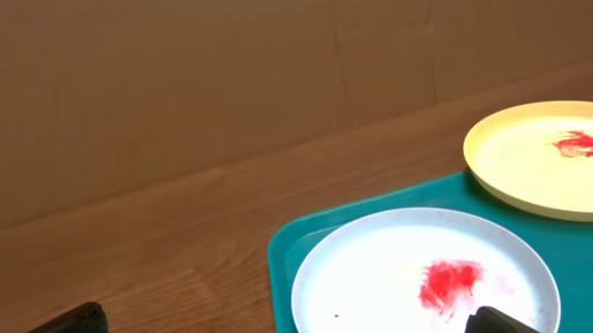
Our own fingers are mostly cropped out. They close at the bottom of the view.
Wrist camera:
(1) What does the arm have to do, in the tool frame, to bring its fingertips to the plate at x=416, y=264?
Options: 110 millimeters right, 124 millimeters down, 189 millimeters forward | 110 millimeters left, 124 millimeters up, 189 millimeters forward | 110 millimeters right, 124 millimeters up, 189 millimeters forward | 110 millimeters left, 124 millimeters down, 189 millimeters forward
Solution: 110 millimeters right, 124 millimeters down, 189 millimeters forward
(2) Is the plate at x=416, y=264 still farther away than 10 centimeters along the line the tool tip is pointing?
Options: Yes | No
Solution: Yes
